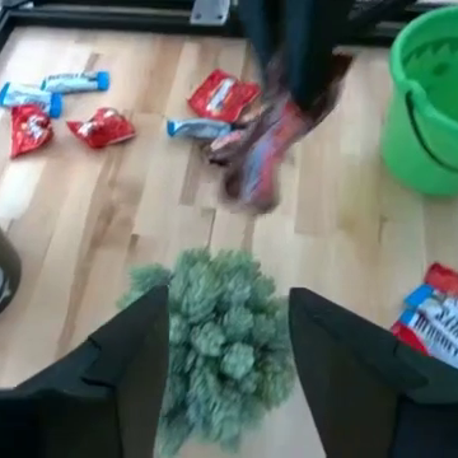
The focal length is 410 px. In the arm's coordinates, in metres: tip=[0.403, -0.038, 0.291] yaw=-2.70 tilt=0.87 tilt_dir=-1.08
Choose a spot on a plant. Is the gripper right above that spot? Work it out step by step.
Plant: at (230, 377)
Going straight down, the gripper lands at: (225, 398)
Offset right in the picture ≈ 0.005 m
Offset up in the picture ≈ 0.013 m
Picture right, in the arm's axes = (cos(yaw), sin(yaw)) = (cos(-2.70), sin(-2.70)) = (-0.904, -0.427)
Picture up, in the arm's axes = (-sin(yaw), cos(yaw)) = (0.427, -0.904)
Move = offset right · picture right + offset up · picture up = 0.005 · (-0.904, -0.427) + 0.013 · (0.427, -0.904) = (0.001, -0.014) m
Target = tip + move = (0.403, -0.038) + (0.001, -0.014) = (0.404, -0.052) m
Distance to move = √(0.001² + (-0.014)²) = 0.014 m
Lined up (within 0.02 m)? 0.014 < 0.02, so yes
